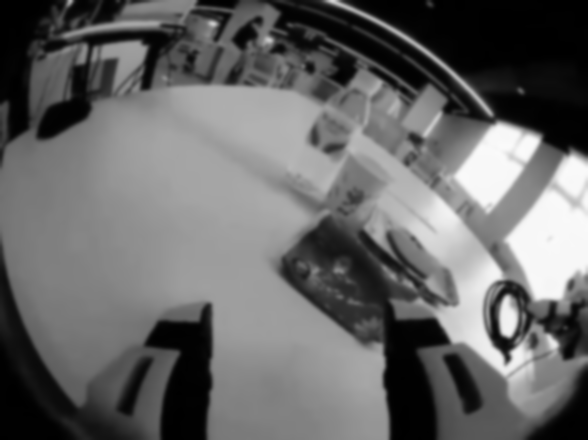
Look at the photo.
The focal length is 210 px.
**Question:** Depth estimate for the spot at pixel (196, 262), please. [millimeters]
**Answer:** The camera is 143 millimeters from the spot at pixel (196, 262).

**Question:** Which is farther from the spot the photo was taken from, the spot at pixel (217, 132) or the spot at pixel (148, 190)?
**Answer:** The spot at pixel (217, 132) is the more distant one.

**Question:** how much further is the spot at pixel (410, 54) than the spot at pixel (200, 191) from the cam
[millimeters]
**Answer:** Close to 2965 millimeters.

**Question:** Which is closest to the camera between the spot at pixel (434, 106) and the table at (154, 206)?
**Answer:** The table at (154, 206), I think.

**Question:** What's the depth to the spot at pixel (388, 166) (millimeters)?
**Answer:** The camera is 692 millimeters from the spot at pixel (388, 166).

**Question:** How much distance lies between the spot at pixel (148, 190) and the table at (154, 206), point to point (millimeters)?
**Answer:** That's roughly 22 millimeters.

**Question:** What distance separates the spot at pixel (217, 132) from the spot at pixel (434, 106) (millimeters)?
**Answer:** About 5966 millimeters, straight-line.

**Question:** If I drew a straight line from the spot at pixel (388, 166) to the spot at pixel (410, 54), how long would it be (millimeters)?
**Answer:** Roughly 5086 millimeters in a straight line.

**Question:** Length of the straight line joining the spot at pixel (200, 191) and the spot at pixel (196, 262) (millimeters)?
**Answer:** Around 82 millimeters, point to point.

